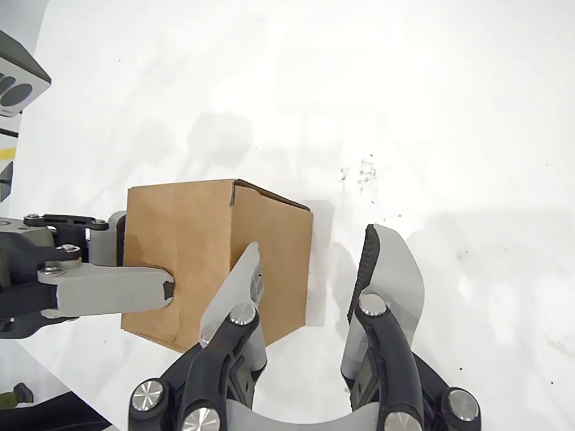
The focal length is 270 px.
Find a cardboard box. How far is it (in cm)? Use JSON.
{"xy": [190, 230], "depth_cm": 13.4}
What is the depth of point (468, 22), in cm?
15.2
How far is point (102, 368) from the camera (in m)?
0.30
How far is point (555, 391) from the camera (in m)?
0.13
